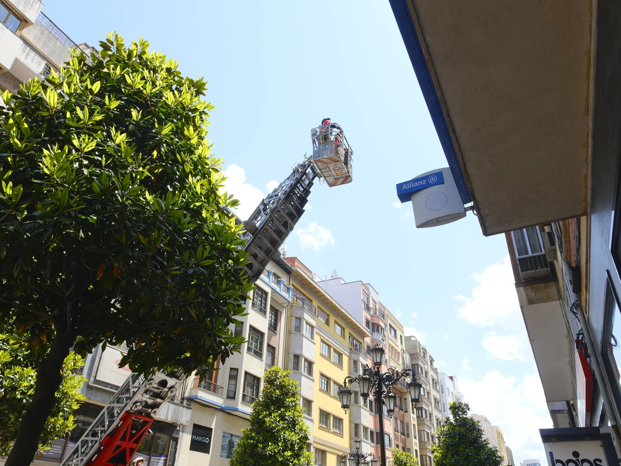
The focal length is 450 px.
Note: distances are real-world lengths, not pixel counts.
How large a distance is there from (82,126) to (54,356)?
311 centimetres

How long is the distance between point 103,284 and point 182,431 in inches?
748

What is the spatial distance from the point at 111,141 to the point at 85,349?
3063mm

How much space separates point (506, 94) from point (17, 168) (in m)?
5.59

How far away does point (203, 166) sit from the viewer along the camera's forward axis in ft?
24.4

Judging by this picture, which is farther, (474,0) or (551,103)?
(551,103)

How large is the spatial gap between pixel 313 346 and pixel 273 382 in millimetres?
13155

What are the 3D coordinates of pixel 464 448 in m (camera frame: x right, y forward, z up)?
(8.41, 24.13, -11.76)

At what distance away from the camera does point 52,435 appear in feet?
35.7

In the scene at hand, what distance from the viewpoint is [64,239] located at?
5.14 meters

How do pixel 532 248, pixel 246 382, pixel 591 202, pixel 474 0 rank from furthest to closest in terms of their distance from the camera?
pixel 246 382, pixel 532 248, pixel 591 202, pixel 474 0

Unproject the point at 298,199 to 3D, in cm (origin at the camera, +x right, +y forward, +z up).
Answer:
(-64, 2361, 179)

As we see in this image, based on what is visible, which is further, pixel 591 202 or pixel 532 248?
pixel 532 248

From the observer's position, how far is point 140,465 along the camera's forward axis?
1127cm

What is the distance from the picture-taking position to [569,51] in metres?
3.34

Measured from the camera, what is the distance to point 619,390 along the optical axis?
5.22 metres

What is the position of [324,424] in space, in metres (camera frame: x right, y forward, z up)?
(1.07, 33.77, -14.53)

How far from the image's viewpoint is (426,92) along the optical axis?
13.3 ft

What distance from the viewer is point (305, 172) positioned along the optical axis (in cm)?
2507

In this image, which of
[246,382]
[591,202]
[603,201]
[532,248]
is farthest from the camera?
[246,382]

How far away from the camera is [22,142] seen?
225 inches

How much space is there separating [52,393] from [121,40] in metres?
5.93

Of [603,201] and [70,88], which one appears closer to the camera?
[603,201]
